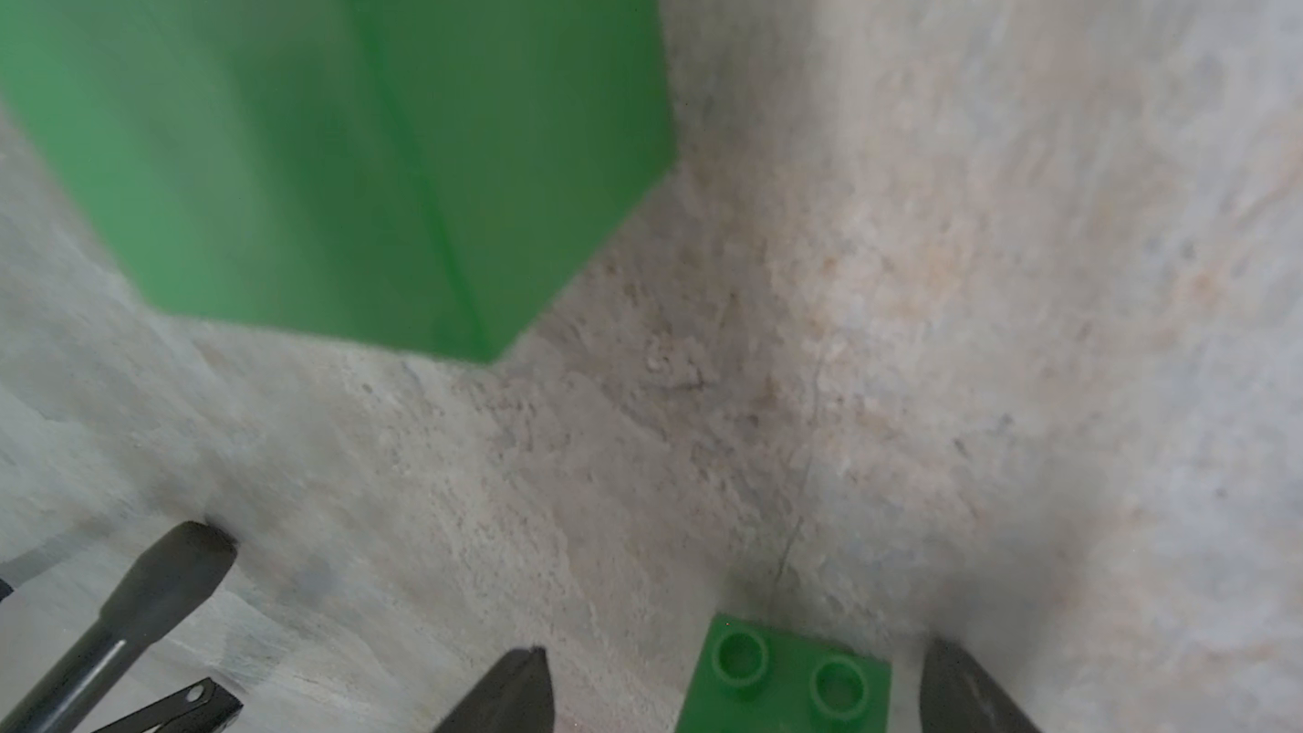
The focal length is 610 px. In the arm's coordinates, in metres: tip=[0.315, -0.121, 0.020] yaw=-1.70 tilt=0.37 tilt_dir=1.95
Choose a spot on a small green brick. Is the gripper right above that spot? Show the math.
Small green brick: pixel (778, 727)
Going straight down, the gripper lands at: (738, 671)
Error right in the picture ≈ 0.009 m
Error up in the picture ≈ 0.003 m
Picture right, in the arm's axes = (cos(yaw), sin(yaw)) = (cos(-1.70), sin(-1.70)) = (-0.129, -0.992)
Picture up, in the arm's axes = (-sin(yaw), cos(yaw)) = (0.992, -0.129)
Move = error right * picture right + error up * picture up = 0.009 * (-0.129, -0.992) + 0.003 * (0.992, -0.129) = (0.002, -0.009) m
Target = tip + move = (0.315, -0.121) + (0.002, -0.009) = (0.317, -0.130) m
Distance to move = sqrt(0.002^2 + (-0.009)^2) = 0.009 m
Lined up (within 0.02 m)? 0.009 < 0.02, so yes
